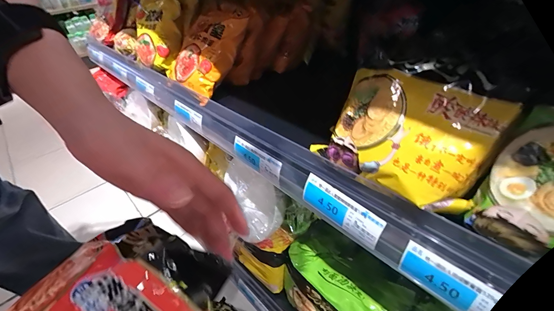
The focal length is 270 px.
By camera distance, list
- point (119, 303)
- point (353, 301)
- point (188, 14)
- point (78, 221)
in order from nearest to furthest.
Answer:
1. point (119, 303)
2. point (353, 301)
3. point (188, 14)
4. point (78, 221)

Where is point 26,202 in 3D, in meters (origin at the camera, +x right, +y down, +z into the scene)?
(-0.442, 0.084, 0.484)

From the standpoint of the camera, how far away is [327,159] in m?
0.290

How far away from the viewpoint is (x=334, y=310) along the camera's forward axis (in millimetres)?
398

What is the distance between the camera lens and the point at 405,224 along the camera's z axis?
0.247m

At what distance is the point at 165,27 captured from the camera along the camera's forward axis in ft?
1.731

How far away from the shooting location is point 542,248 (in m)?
0.177

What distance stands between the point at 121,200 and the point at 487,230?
1.051m

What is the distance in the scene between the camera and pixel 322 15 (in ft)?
1.832

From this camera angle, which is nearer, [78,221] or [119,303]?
[119,303]

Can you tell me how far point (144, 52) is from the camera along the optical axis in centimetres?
55.9

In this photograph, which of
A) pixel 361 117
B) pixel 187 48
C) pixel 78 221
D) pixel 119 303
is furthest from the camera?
pixel 78 221

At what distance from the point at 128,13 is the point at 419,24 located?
75.0 centimetres

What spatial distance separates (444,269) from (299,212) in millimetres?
235

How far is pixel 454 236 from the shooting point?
0.744ft

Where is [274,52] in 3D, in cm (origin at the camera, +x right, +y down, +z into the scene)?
(-0.5, -19.7, 52.5)

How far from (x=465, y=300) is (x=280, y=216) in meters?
0.260

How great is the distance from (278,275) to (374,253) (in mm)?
283

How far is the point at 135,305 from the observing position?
14.0 cm

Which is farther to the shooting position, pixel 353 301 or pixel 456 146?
pixel 353 301

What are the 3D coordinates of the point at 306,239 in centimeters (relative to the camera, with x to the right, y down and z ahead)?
(5.1, 14.7, 47.8)

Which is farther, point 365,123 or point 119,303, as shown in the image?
point 365,123

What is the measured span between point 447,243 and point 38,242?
62.4 centimetres
